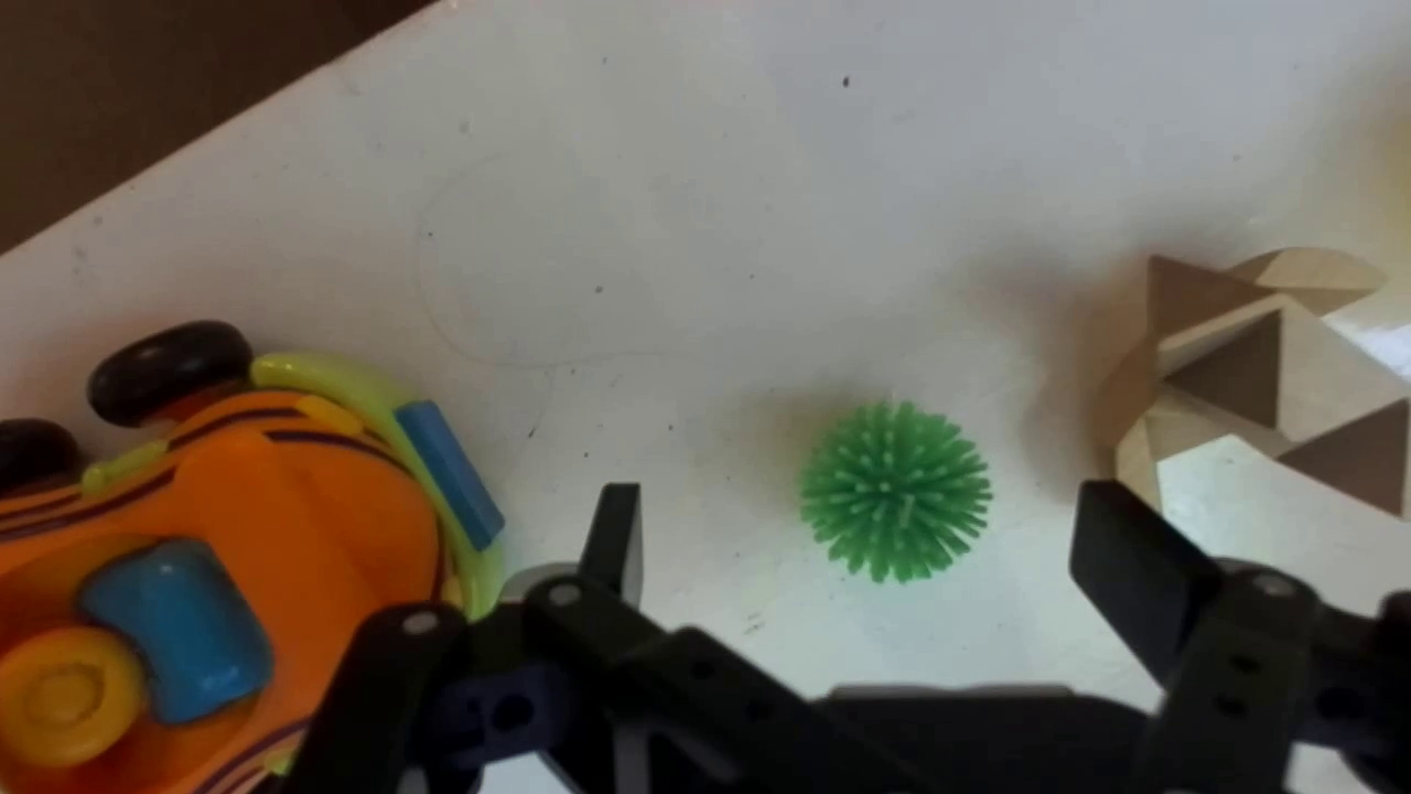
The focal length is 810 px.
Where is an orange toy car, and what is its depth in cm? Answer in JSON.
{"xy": [320, 518], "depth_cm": 12.7}
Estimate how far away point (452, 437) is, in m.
0.168
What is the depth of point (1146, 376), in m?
0.175
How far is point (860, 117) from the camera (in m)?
0.181
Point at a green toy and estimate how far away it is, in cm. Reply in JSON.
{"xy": [895, 493], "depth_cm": 16.6}
